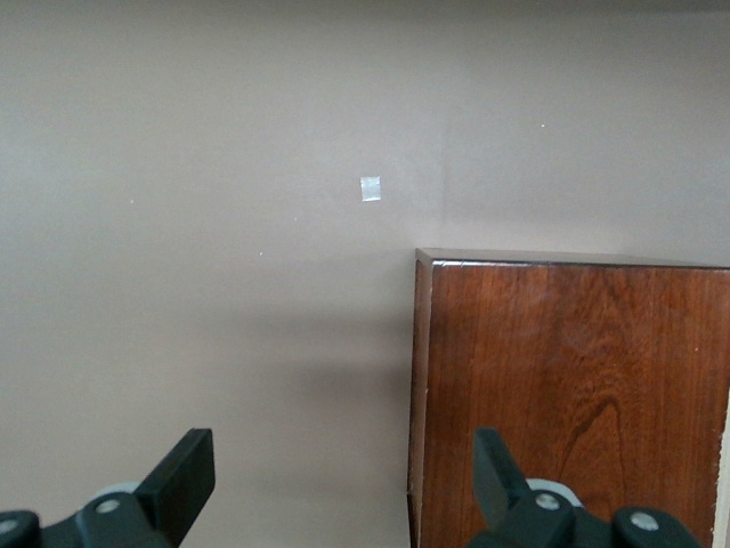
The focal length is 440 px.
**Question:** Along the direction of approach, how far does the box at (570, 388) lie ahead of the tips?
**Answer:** around 8.1 in

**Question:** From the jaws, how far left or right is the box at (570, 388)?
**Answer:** 7.1 in right

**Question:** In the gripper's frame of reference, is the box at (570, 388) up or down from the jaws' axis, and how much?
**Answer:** 1.9 in down

